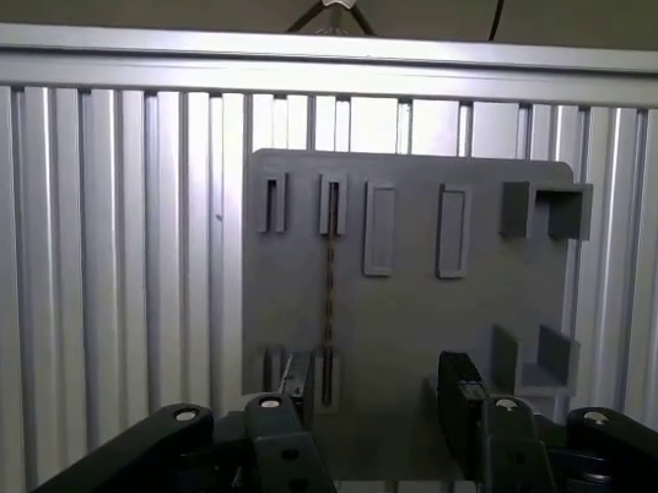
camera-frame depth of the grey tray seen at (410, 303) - 31 cm.
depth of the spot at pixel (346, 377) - 31 cm.
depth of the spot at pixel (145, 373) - 32 cm.
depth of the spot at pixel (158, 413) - 11 cm.
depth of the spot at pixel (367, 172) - 30 cm.
